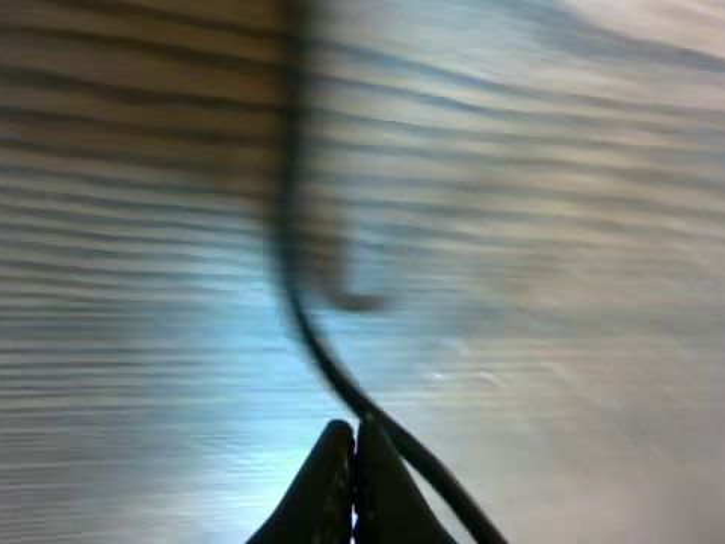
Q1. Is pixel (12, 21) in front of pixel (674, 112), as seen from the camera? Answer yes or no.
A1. yes

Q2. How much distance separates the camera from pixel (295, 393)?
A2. about 12.4 centimetres

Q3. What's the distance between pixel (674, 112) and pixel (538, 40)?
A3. about 3.4 centimetres

